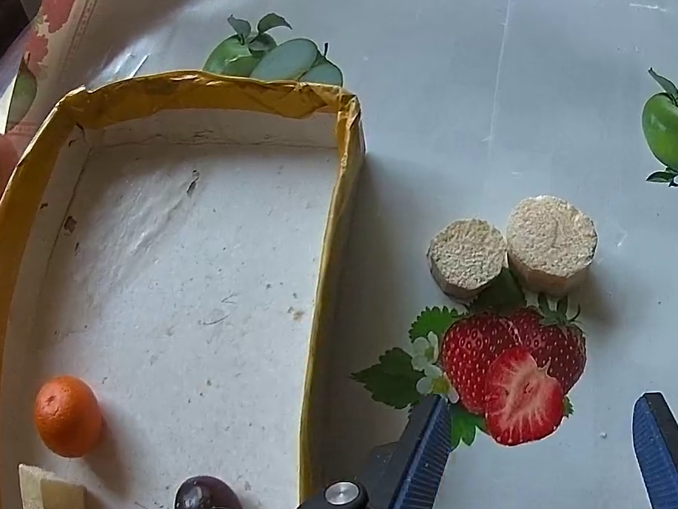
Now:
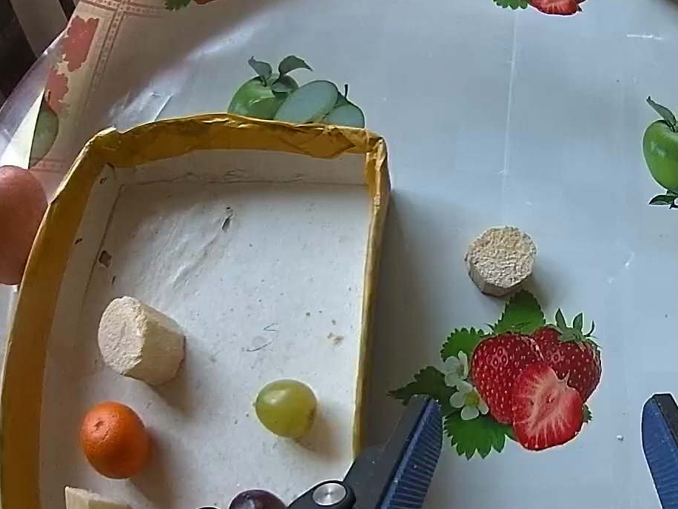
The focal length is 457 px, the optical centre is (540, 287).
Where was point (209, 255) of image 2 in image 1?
[172, 220]
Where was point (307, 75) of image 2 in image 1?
[286, 34]
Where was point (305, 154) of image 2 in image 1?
[275, 114]
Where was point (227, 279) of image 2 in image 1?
[188, 247]
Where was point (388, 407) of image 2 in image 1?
[351, 391]
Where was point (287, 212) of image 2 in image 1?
[254, 175]
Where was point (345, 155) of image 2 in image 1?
[316, 114]
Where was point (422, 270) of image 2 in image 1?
[393, 241]
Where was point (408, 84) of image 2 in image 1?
[392, 43]
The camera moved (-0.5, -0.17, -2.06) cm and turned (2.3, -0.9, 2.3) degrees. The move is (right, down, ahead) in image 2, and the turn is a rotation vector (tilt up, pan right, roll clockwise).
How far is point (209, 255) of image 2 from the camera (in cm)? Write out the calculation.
Same point in image 1: (172, 220)
Lens distortion: too large to triangulate
Depth ≈ 18.6 cm
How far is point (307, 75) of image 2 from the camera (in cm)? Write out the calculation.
Same point in image 1: (286, 34)
Lens distortion: too large to triangulate
Depth ≈ 22.4 cm
